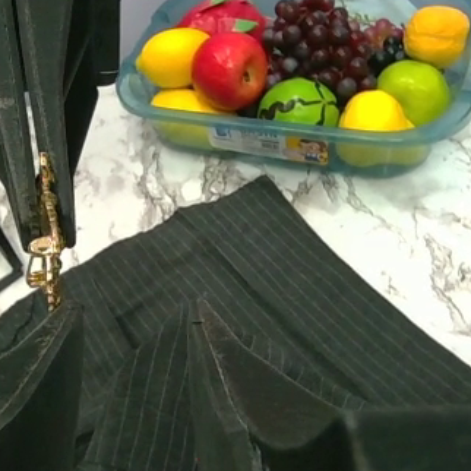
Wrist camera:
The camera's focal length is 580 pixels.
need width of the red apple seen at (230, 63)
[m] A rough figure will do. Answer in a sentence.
The real-world width of the red apple seen at (230, 63) is close to 0.08m.
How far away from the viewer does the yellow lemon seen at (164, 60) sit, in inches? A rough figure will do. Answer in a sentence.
Measured from the camera, the yellow lemon seen at (164, 60) is 25in away.
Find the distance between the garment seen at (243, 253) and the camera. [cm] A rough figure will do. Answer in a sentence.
From the viewpoint of this photo, the garment seen at (243, 253) is 56cm away.
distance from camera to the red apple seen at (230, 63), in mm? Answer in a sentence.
The red apple seen at (230, 63) is at a depth of 575mm.
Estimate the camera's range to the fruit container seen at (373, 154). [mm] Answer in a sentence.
Relative to the camera, the fruit container seen at (373, 154) sits at a depth of 545mm.
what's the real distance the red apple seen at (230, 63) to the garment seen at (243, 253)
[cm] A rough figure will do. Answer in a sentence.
The straight-line distance between the red apple seen at (230, 63) and the garment seen at (243, 253) is 19cm.
